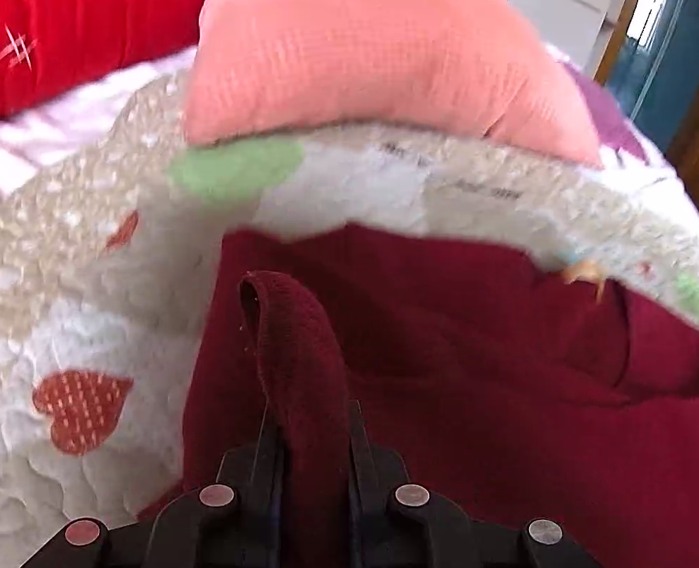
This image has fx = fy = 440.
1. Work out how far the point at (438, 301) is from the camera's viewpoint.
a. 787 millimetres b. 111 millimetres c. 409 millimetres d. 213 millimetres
d. 213 millimetres
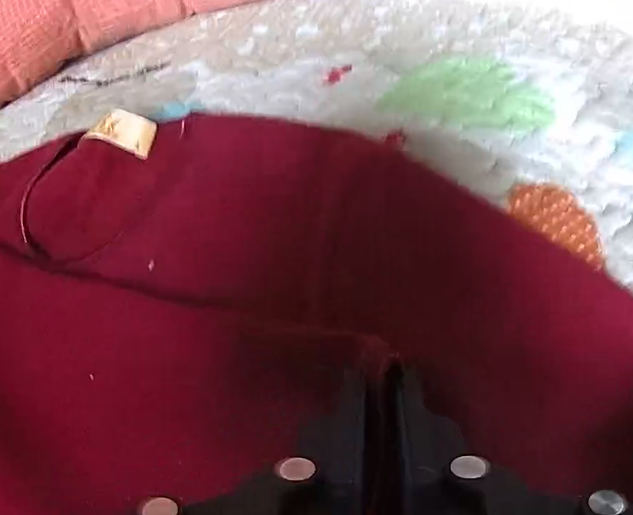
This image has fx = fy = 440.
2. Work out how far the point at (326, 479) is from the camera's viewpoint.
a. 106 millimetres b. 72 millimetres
b. 72 millimetres
